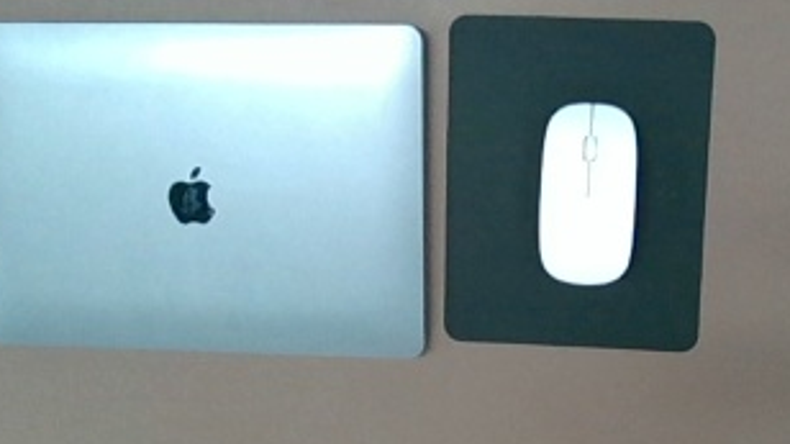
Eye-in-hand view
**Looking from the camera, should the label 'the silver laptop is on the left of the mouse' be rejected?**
no

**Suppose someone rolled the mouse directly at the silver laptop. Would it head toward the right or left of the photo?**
left

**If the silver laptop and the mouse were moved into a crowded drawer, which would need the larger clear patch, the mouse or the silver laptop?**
the silver laptop

